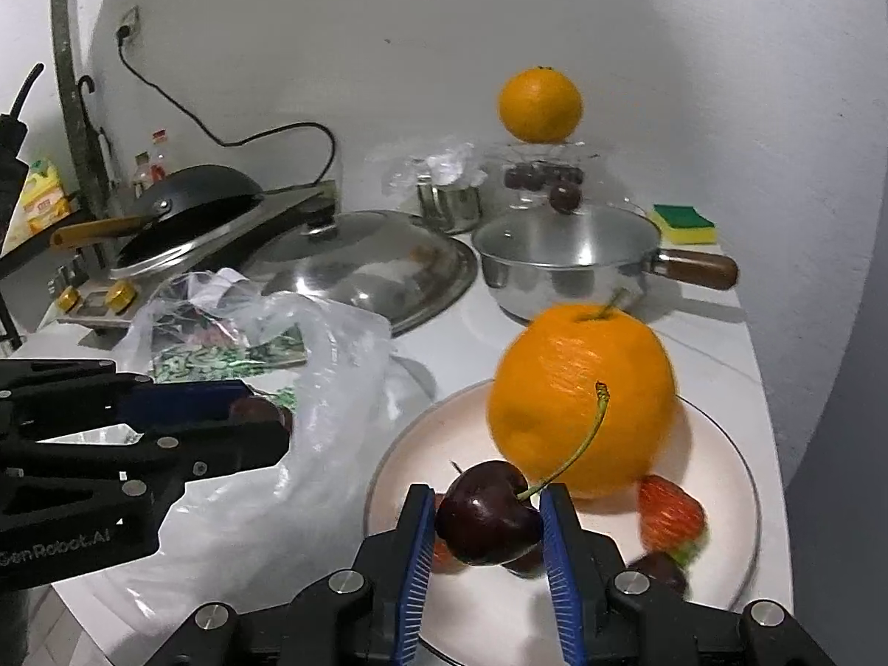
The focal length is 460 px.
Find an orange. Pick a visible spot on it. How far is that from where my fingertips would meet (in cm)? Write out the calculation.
Where the fingertips would meet: at (488, 504), depth ≈ 12.9 cm
Orange: at (543, 389), depth ≈ 18.6 cm
Ahead = object depth - fingertip depth = 18.6 - 12.9 = 5.7 cm
Right of the fingertips ≈ 2.3 cm
Down from the fingertips ≈ -3.2 cm
Total distance = √(ahead² + right² + down²) = √(5.7² + 2.3² + (-3.2)²) = 6.9 cm
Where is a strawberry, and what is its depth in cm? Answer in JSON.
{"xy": [670, 515], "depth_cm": 17.5}
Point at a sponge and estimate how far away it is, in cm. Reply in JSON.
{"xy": [678, 222], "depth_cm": 50.9}
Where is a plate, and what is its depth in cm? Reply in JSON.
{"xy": [490, 622], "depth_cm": 17.4}
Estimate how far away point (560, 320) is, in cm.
19.9
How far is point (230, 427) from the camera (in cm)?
13.4
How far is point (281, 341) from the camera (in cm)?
34.5
